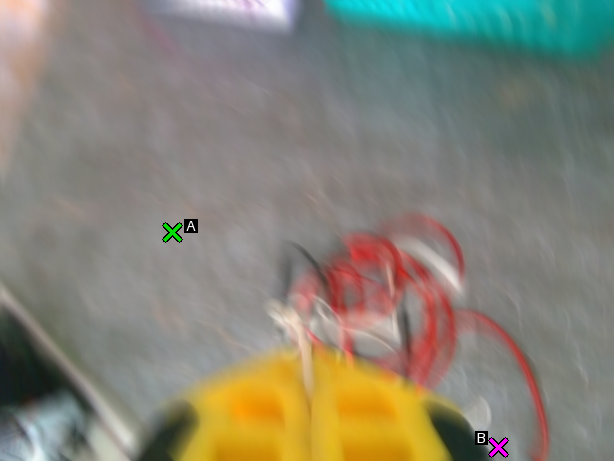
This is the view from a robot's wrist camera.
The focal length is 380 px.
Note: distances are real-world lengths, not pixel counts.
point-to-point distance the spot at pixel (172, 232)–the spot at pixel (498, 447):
0.296 metres.
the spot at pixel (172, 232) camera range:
0.344 metres.
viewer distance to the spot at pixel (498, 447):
0.215 metres.
